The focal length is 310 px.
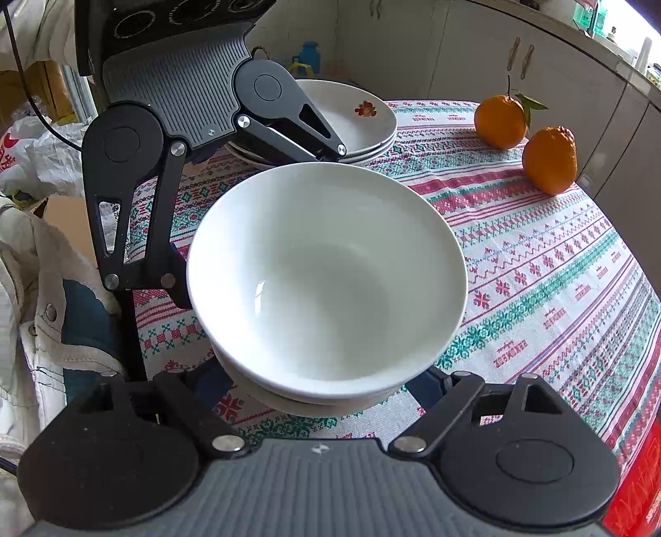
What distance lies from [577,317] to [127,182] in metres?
0.361

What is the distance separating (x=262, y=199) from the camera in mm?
131

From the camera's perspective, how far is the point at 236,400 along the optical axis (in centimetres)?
17.2

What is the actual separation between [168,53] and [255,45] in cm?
177.6

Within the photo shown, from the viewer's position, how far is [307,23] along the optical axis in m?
1.328

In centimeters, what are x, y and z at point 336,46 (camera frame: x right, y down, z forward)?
(9.4, -149.2, 151.5)

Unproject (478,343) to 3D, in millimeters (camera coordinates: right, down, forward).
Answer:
(116, 44, 203)

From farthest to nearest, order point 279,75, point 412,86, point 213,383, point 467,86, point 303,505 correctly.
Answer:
point 412,86 → point 467,86 → point 279,75 → point 213,383 → point 303,505

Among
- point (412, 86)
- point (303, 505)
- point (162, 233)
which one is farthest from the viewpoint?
point (412, 86)

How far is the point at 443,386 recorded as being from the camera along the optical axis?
97 mm

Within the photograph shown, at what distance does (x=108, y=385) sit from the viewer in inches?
3.01

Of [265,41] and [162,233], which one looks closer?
[162,233]

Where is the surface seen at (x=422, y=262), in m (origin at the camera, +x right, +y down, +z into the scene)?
(0.044, -0.009, 0.129)

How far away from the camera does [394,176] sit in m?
0.298

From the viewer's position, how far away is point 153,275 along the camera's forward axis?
13.0cm

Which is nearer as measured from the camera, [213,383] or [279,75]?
[213,383]

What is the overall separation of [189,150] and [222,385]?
0.111 m

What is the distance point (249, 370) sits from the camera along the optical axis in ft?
0.272

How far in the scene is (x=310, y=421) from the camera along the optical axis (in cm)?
16.9

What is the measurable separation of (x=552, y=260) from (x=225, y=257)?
0.312 metres

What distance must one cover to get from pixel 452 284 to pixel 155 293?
0.198 meters

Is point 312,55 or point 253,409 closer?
point 253,409

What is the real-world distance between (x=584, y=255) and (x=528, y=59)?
2.917 feet
